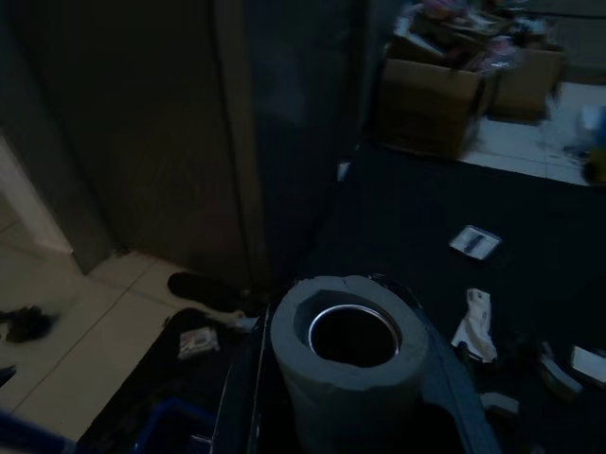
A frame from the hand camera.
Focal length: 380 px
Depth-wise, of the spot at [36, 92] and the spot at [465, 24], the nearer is the spot at [36, 92].
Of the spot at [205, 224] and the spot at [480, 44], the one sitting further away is the spot at [480, 44].
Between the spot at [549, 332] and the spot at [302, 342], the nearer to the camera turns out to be the spot at [302, 342].
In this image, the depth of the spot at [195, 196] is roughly 87 centimeters.
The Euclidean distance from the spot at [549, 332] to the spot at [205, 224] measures 87 centimeters.
